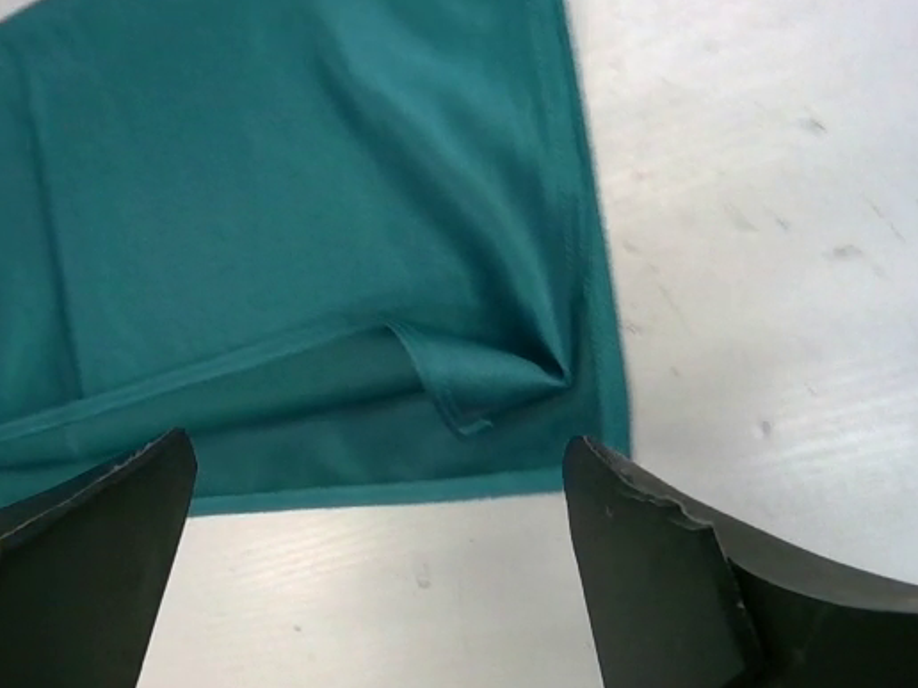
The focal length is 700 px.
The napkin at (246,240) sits 15.8 centimetres from the gripper's fingertips.
